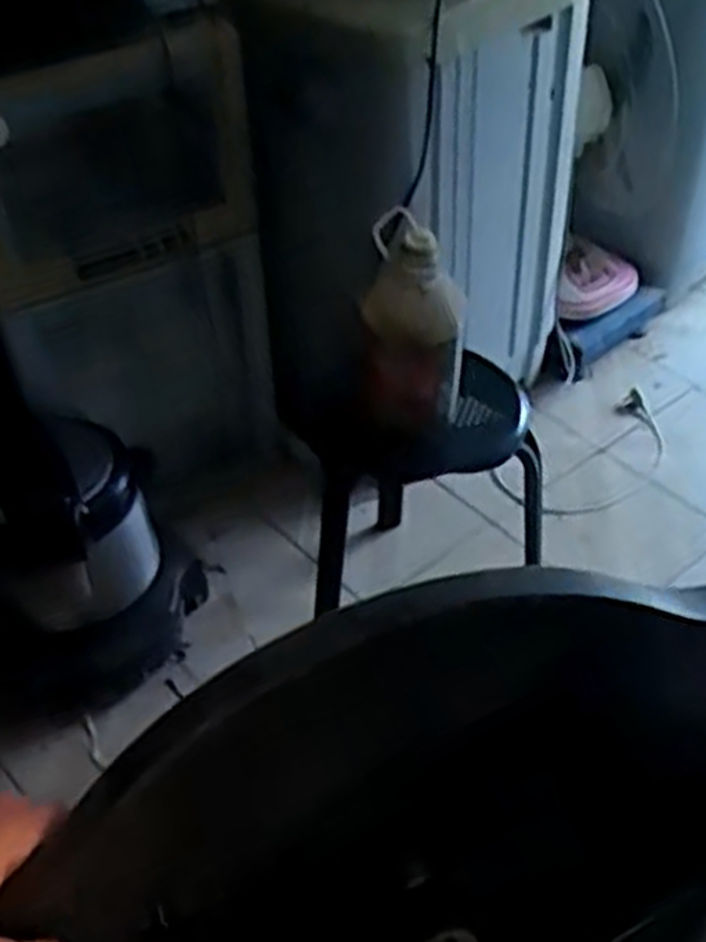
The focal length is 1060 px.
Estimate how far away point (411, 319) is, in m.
1.210
